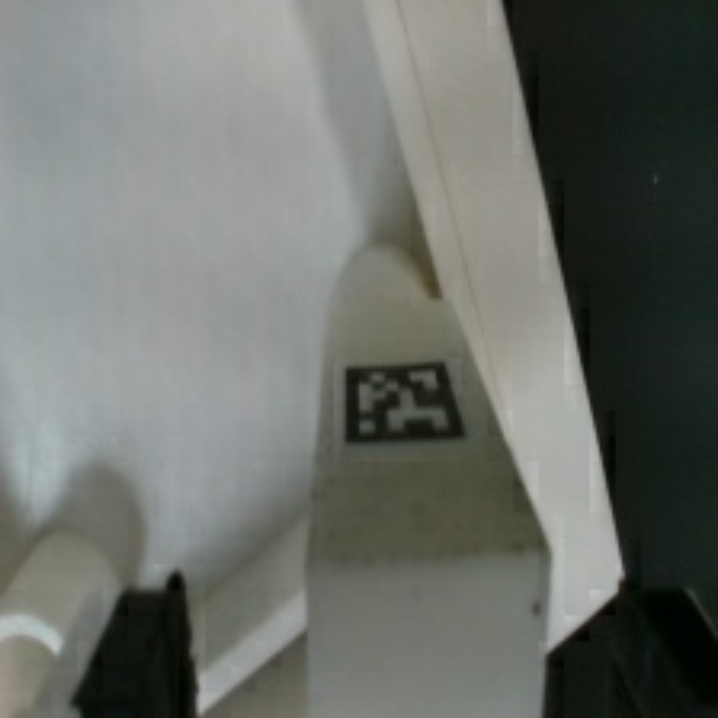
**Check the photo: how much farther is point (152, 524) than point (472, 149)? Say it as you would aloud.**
Two inches

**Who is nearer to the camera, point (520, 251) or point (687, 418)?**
Point (520, 251)

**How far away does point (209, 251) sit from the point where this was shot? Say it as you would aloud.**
Six inches

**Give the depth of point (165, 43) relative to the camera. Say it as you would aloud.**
Five inches

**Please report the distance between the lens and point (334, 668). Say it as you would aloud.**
Three inches

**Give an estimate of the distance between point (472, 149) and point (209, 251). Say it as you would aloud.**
Three inches

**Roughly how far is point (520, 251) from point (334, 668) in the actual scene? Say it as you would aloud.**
Three inches

